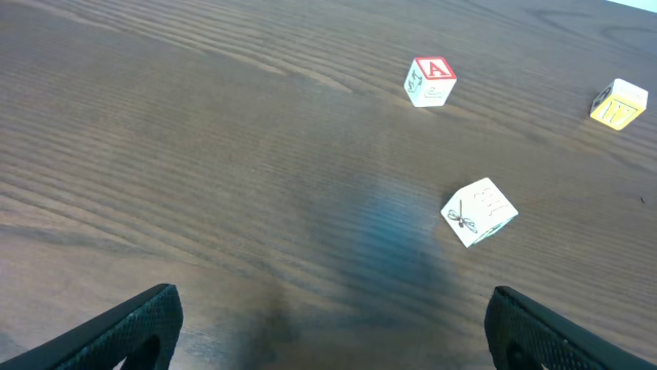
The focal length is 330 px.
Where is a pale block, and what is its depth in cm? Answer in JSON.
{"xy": [429, 82], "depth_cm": 27.6}
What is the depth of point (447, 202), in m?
0.24
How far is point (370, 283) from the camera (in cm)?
20.2
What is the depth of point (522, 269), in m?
0.22
